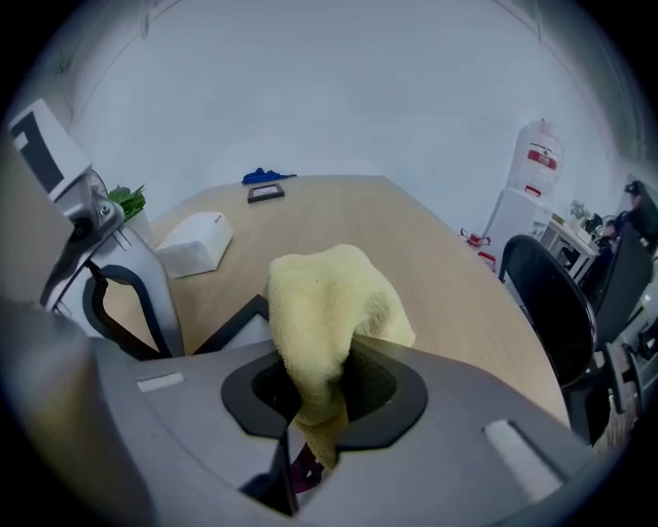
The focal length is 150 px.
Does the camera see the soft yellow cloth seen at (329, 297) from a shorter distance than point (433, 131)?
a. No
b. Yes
b. Yes
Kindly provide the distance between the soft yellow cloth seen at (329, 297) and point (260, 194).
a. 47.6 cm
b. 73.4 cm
a. 47.6 cm
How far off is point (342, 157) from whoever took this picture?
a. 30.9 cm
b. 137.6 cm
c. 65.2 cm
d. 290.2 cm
c. 65.2 cm
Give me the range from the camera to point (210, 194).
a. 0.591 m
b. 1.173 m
a. 0.591 m
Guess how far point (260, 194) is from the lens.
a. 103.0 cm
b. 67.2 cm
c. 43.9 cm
c. 43.9 cm
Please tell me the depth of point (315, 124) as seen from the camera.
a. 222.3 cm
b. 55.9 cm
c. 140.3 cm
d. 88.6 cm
b. 55.9 cm
